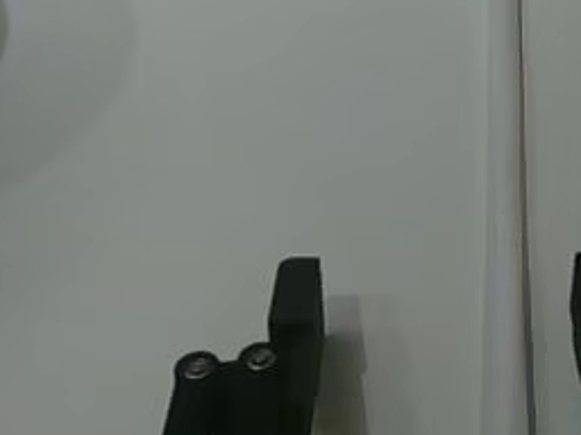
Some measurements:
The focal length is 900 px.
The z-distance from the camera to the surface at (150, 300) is 19.6 cm.
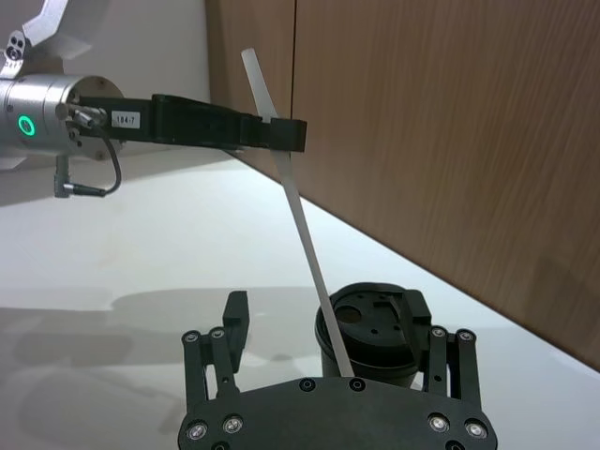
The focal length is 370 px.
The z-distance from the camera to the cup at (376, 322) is 26.8 cm.
